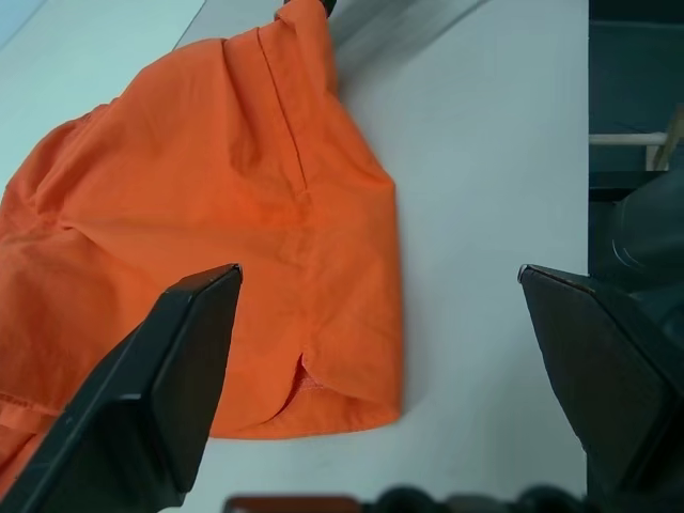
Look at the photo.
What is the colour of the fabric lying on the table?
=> The fabric is bright orange.
Distance of the surface at (261, 202) from camera < 0.6 meters? (Y/N)
=> Y.
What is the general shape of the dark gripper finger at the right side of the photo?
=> The gripper finger is wedge-shaped, with an angular, tapering tip.
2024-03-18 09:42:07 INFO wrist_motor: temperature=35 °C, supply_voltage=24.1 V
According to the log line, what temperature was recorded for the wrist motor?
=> The recorded wrist motor temperature was 35 °C.
what's the gap in depth from the surface at (168, 454) to the surface at (352, 308)
In m, please. Just the number.
=> 0.126
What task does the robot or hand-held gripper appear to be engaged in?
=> It appears to be handling or folding a piece of fabric on a table.
Taking the surface at (437, 253) as the closer one, how much farther is the surface at (243, 233), in m? Just the number.
=> 0.046
How far away from the viewer does the shorts at pixel (215, 214) sit, in m? Just the number.
=> 0.276
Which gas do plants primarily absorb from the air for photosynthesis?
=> Carbon dioxide
